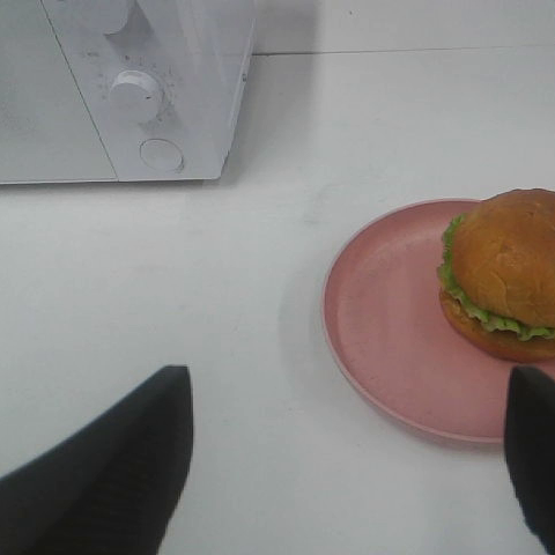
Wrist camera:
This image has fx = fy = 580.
<question>Is the round button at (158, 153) to the left or right of the gripper in the image?</question>
<answer>left</answer>
<question>Seen in the photo, is the pink plate at (398, 349) positioned left or right of the round button?</question>
<answer>right</answer>
<question>To reach the round button, which way would the burger need to slide across the image, right or left?</question>
<answer>left</answer>
<question>right or left: which way should the microwave at (102, 89) be moved, in this photo, to come into line with the gripper?</question>
<answer>right</answer>
<question>Does sliding the round button across to the burger bring it closer to the camera or take it farther from the camera?</question>
<answer>closer</answer>
